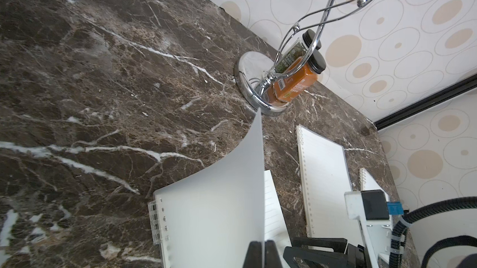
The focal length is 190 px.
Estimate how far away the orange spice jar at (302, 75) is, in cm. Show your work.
Physical size ~ 11.4 cm
Edges: (275, 97), (323, 59)
Size in the image = sqrt((323 - 275)**2 + (97 - 59)**2) = 61 px
Depth = focal length * physical size / size in the image = 190 * 11.4 / 61 = 35.5 cm
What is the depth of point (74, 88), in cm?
21.3
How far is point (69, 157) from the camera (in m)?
0.189
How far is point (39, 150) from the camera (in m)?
0.179
